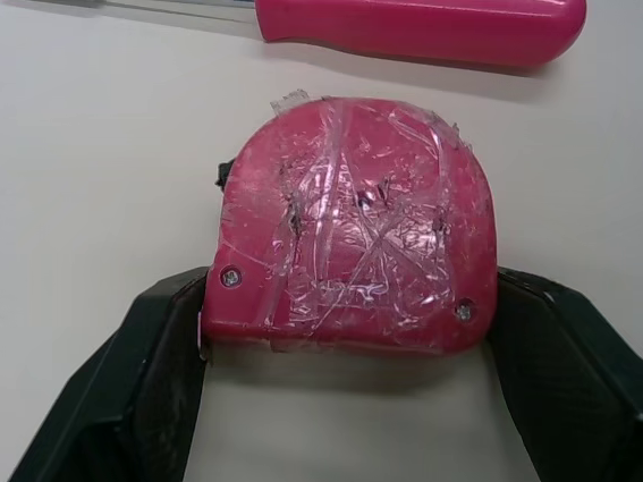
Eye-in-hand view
Find out if the spot at x=448, y=332 is farther than 0.03 metres from the camera
Write 1 for yes and 0 for no.
Answer:
1
In this picture, how far from the camera is the spot at x=252, y=228? A rough figure will do.
Answer:
0.08 metres
Give a pixel on the tape measure, and its distance along the optical axis in metres.
Answer:
x=356, y=219, 0.08 metres
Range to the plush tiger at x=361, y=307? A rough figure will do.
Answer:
I don't see a plush tiger.
